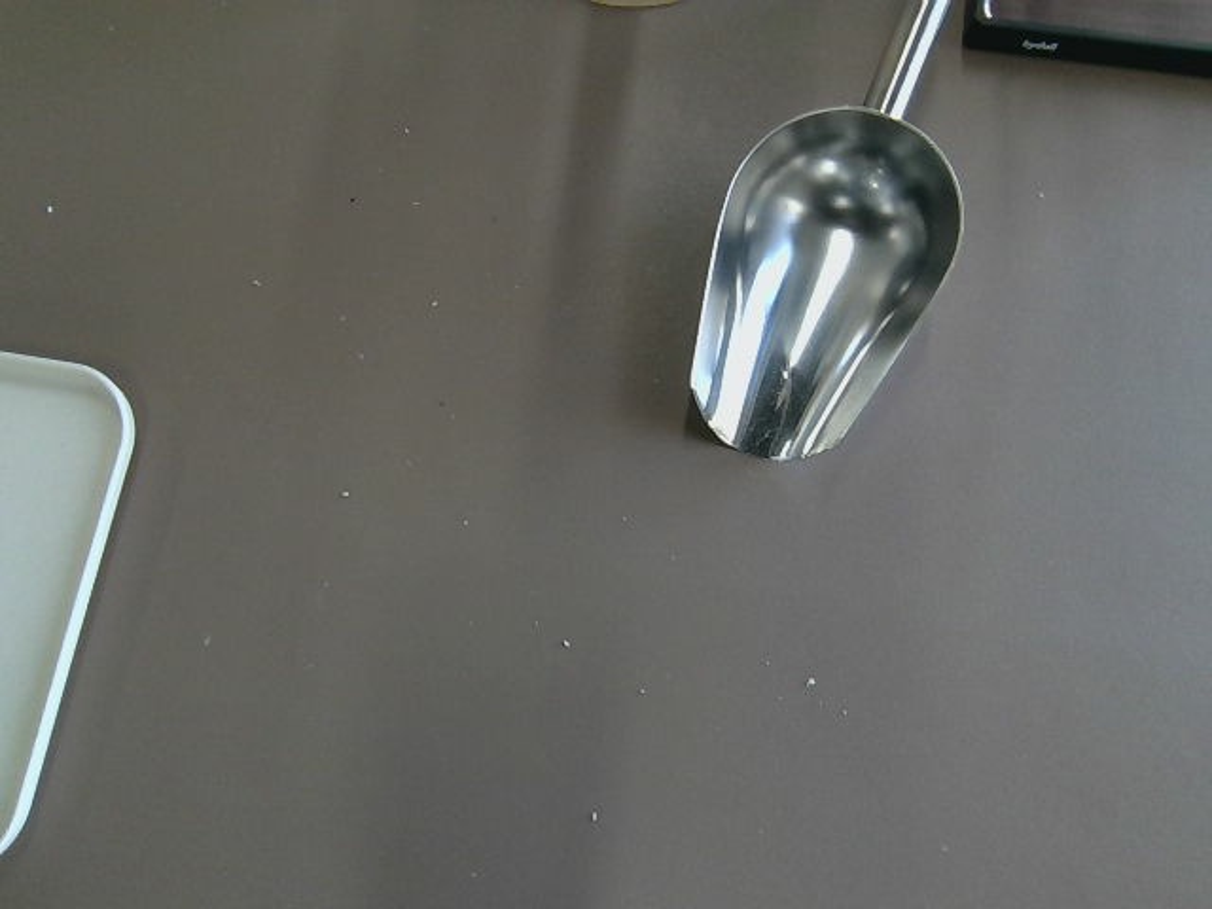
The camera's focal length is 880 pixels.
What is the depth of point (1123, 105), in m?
0.41
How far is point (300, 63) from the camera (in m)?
0.44
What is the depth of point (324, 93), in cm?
43.2
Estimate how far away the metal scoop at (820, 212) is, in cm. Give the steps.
Actual size ≈ 9.7 cm
Edge pixels: (739, 165), (940, 283)
Size in the image = √((940 − 739)² + (283 − 165)²) = 233 px
Depth = focal length × actual size ÷ size in the image = 880 × 9.7 ÷ 233 = 36.6 cm
